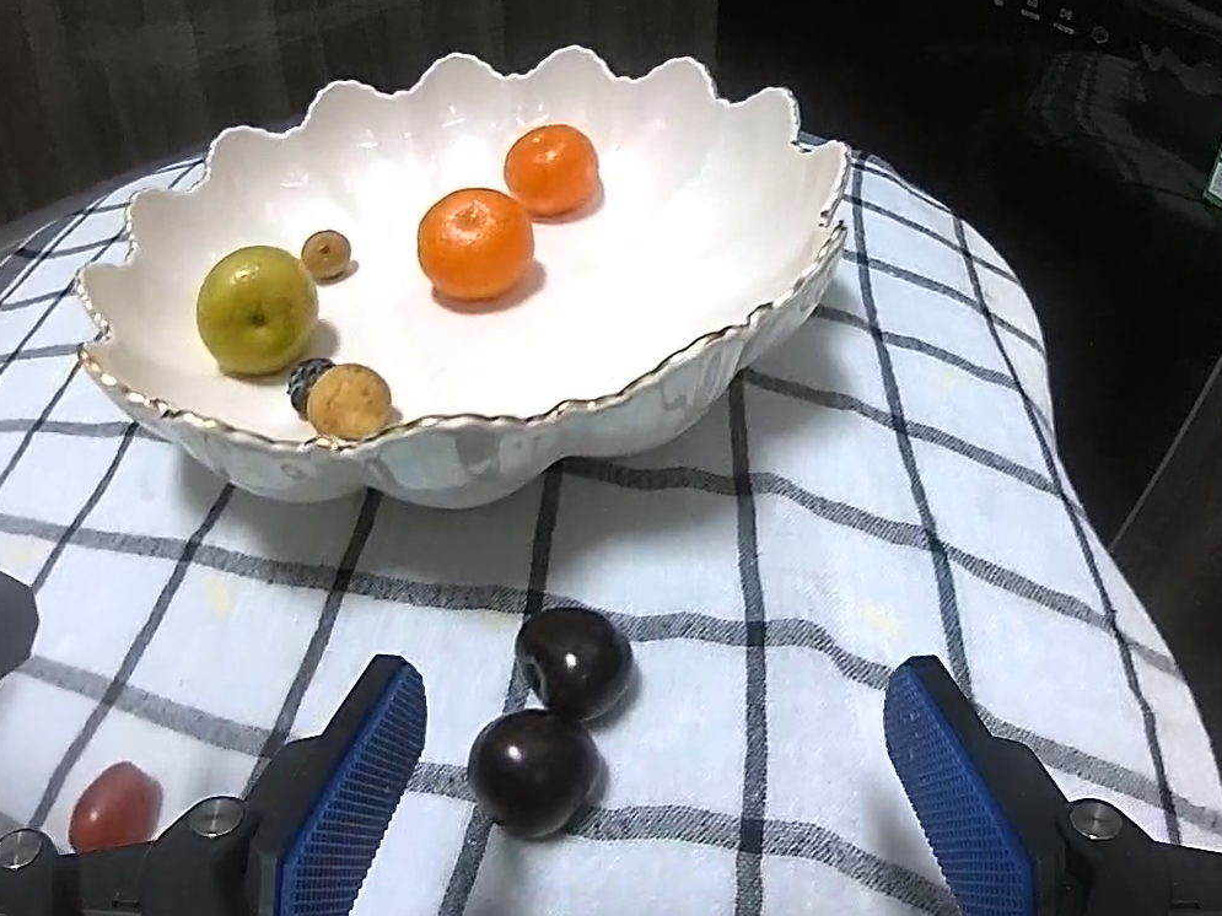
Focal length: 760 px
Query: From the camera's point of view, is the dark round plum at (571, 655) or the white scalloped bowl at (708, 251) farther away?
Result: white scalloped bowl
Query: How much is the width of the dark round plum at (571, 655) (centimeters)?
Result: 2.4
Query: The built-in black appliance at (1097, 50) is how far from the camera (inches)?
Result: 13.6
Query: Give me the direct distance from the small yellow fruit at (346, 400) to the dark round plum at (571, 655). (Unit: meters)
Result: 0.113
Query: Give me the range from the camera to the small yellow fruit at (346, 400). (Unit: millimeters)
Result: 222
